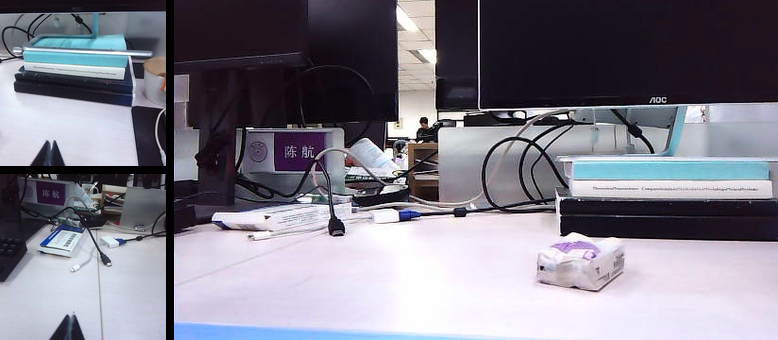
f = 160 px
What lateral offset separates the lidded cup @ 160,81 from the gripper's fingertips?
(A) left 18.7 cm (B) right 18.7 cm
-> B
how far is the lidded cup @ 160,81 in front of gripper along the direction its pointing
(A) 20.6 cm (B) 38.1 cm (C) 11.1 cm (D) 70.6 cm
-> A
